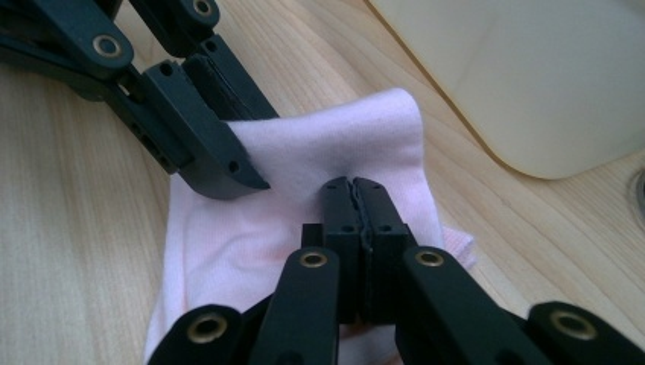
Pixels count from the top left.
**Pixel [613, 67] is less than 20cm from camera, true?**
Yes

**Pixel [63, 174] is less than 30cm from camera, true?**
Yes

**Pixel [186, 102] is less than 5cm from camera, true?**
No

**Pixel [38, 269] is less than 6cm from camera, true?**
No

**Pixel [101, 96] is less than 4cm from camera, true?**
No

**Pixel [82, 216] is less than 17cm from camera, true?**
Yes

